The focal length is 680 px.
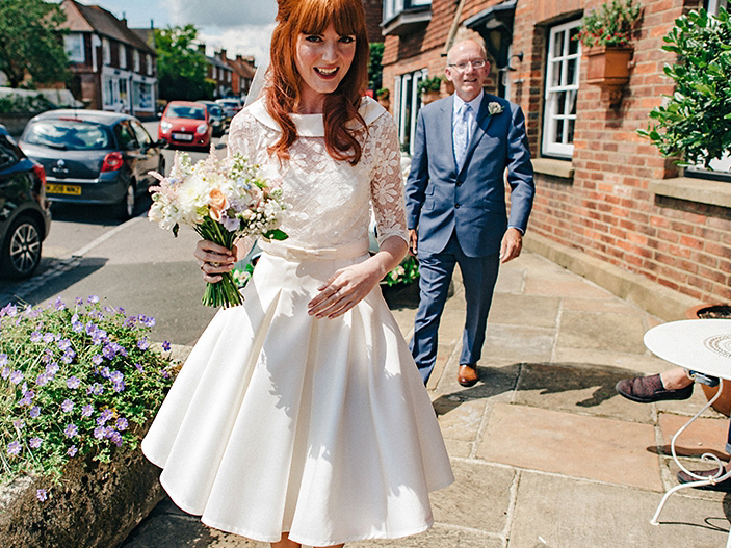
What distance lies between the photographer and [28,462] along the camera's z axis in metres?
2.34

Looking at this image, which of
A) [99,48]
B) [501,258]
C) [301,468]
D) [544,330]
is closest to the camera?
[301,468]

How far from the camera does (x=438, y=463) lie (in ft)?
7.21

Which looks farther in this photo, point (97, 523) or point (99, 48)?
point (99, 48)

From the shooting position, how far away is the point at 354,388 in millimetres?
2039

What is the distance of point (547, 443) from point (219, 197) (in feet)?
8.80

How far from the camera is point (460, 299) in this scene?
7.00 metres

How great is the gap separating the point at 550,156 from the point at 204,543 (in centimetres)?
729

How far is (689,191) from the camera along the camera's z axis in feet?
19.1

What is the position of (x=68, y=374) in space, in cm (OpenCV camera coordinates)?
(-118, 40, 265)

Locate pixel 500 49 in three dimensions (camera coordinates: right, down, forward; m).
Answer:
(1.93, -3.22, 9.95)

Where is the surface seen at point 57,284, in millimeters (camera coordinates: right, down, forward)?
(-3446, 116, 7439)

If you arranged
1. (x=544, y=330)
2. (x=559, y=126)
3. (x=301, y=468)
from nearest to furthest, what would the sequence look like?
(x=301, y=468) < (x=544, y=330) < (x=559, y=126)

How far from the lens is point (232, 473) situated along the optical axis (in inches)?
76.2

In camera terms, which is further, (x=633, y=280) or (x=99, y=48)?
(x=99, y=48)

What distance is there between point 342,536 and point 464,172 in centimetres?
287

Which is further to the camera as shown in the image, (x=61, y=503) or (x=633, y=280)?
(x=633, y=280)

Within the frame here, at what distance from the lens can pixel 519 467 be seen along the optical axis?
3.58 metres

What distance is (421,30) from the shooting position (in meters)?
15.3

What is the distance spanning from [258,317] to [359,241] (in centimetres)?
40

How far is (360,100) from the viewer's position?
2186 millimetres

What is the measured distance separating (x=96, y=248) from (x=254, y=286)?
7942mm

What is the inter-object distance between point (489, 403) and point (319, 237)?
262 cm
